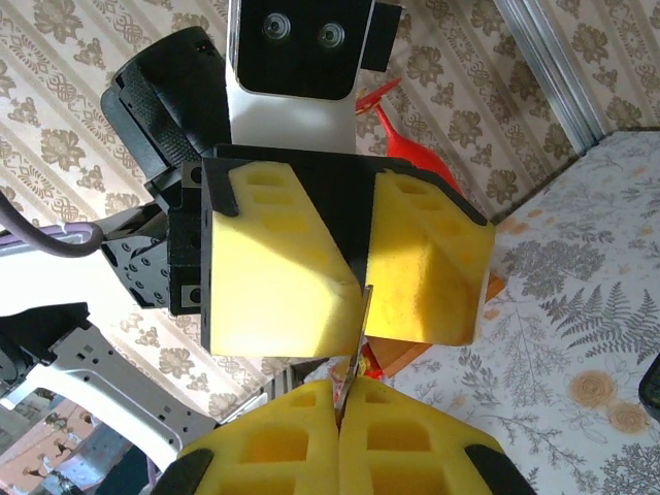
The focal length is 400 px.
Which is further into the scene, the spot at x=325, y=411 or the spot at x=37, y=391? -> The spot at x=37, y=391
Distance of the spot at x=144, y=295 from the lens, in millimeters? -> Roughly 261 mm
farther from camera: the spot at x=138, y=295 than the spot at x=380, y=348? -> No
